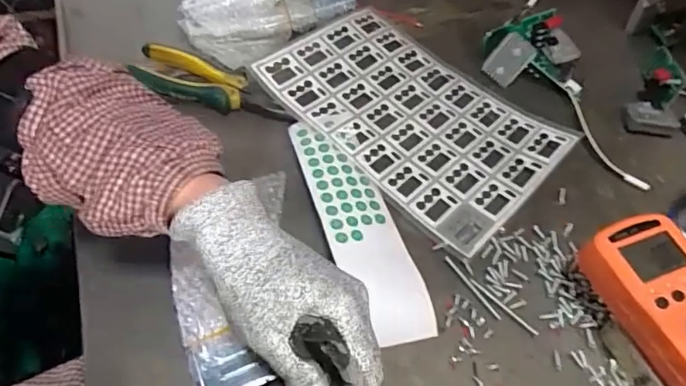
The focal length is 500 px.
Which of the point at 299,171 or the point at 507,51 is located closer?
the point at 299,171

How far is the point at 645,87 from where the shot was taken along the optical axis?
518 mm

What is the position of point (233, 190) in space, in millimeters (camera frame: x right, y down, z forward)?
(-65, -1, 299)

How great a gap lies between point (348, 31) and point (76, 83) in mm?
298

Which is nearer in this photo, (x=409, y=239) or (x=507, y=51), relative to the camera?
(x=409, y=239)

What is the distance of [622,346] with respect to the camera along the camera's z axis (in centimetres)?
35.1

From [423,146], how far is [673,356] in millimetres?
249

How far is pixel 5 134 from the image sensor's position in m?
0.304

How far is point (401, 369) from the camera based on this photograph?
1.167 ft

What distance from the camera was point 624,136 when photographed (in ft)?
1.639

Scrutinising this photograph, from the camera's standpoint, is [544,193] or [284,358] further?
[544,193]

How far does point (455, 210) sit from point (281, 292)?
0.207m

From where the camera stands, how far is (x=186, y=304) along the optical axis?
0.340 metres

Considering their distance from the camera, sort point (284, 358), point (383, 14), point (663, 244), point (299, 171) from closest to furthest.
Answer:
point (284, 358) → point (663, 244) → point (299, 171) → point (383, 14)

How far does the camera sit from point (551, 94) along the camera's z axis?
0.520m

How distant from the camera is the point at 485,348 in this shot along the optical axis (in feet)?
1.193

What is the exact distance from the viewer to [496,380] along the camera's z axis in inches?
13.87

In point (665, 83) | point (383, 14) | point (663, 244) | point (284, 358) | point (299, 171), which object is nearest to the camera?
point (284, 358)

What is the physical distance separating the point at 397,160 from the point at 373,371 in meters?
0.232

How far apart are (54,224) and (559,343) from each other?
87.6cm

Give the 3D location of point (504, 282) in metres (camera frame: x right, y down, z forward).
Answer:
(0.128, 0.071, 0.396)

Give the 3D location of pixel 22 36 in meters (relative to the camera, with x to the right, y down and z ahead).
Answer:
(-0.204, -0.099, 0.324)

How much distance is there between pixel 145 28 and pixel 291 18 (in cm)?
15.6
